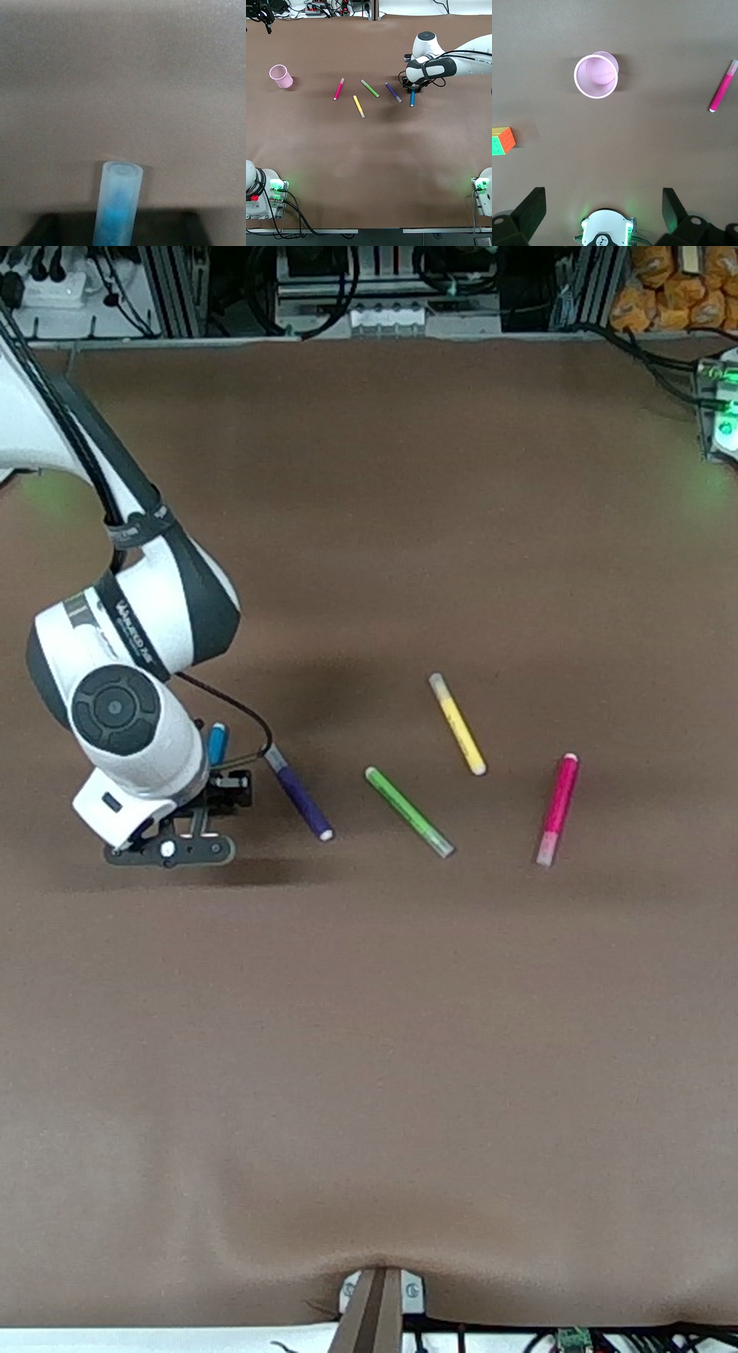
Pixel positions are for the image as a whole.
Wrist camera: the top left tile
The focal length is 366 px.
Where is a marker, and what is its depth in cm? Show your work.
Location: (113, 245)
Endpoints: (92, 239), (130, 245)
Size in pixels = sqrt((130 - 92)**2 + (245 - 239)**2) = 38 px
Physical size ~ 1.5 cm
Distance = focal length * physical size / size in pixels = 366 * 1.5 / 38 = 14.4 cm
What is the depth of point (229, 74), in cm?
13.6
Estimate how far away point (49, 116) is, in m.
0.140
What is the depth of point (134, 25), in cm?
13.2
